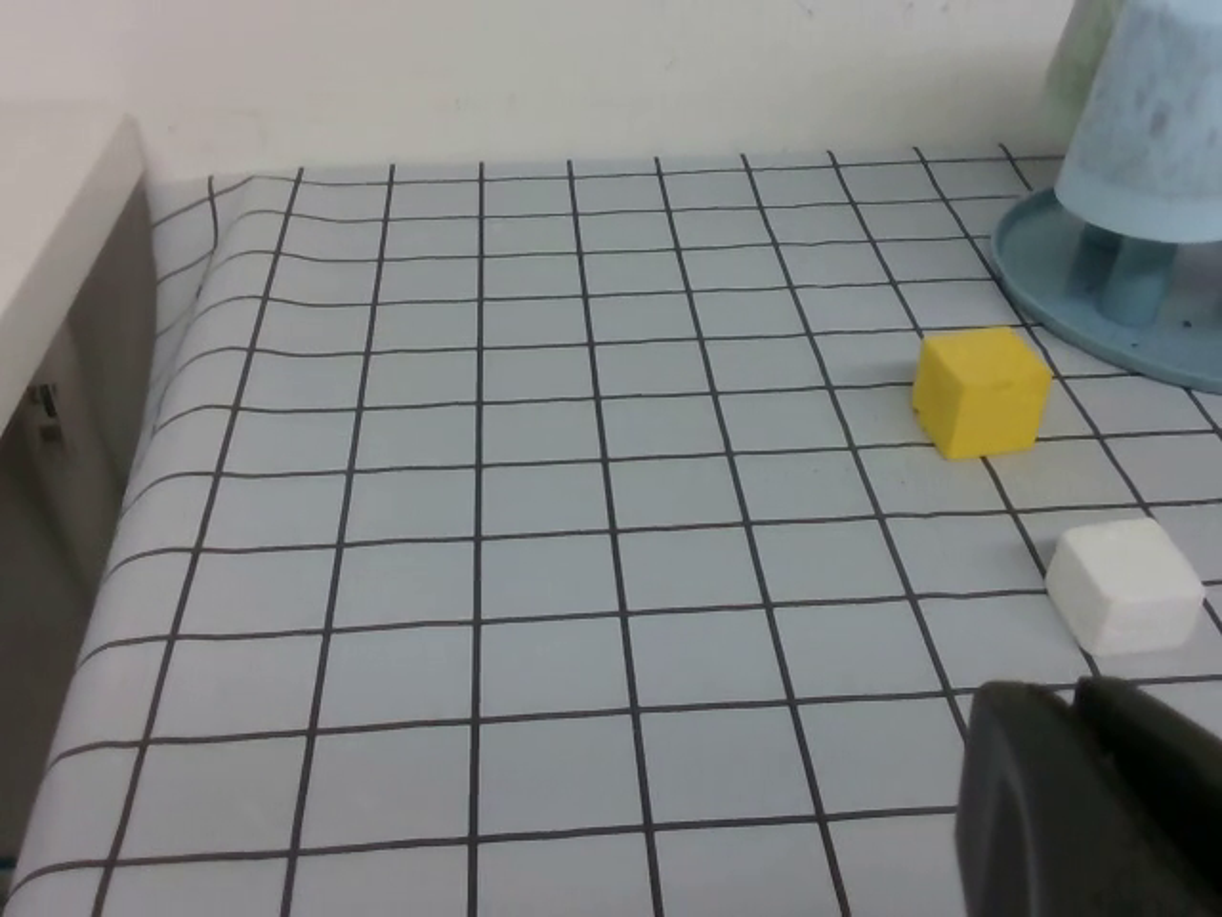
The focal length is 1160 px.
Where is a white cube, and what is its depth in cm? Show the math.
Pixel: (1127, 587)
Edge pixels: (1117, 520), (1132, 653)
Span in the image = √((1132 - 1117)² + (653 - 520)²) = 134 px
Real span ≈ 4.6 cm
Depth = focal length × real span / span in the image = 1160 × 4.6 / 134 = 39.8 cm
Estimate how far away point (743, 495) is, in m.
0.463
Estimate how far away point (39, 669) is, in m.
0.633
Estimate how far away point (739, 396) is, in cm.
51.5
